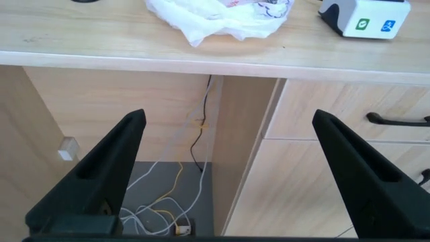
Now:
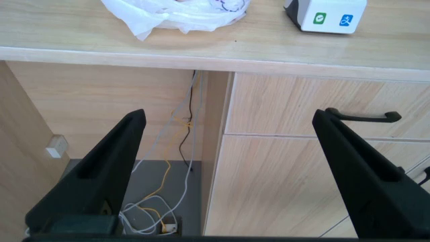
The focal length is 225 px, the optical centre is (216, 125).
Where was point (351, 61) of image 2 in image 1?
[397, 67]
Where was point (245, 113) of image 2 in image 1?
[290, 118]
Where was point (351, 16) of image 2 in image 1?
[394, 22]
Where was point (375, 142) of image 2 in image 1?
[409, 146]
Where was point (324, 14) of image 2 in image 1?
[368, 20]
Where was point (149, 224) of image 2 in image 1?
[163, 227]
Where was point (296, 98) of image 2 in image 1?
[342, 103]
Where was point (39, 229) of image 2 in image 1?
on the gripper
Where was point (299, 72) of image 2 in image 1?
[349, 78]
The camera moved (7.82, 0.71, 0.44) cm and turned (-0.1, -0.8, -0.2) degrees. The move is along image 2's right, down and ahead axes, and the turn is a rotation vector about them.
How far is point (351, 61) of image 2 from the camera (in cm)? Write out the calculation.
Match in image 1: (397, 67)
Lens distortion: small
Corrected for the turn = (397, 67) rotated by (0.1, 0.8, 0.2) degrees = (403, 67)
Parallax in x = 403 - 351 = 52 px
Pixels from centre = 403 - 216 = 187 px
Depth = (focal length * move right - pixels from centre * move ahead) / parallax = (225 * 7.82 - 187 * 0.44) / 52 = (1759.5 - 82.28) / 52 = 1677.22 / 52 = 32.3 cm
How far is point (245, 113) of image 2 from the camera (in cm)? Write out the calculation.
Match in image 1: (290, 118)
Lens distortion: small
Corrected for the turn = (290, 118) rotated by (0.1, 0.8, 0.2) degrees = (294, 118)
Parallax in x = 294 - 245 = 49 px
Pixels from centre = 294 - 216 = 78 px
Depth = (focal length * move right - pixels from centre * move ahead) / parallax = (225 * 7.82 - 78 * 0.44) / 49 = (1759.5 - 34.32) / 49 = 1725.18 / 49 = 35.2 cm
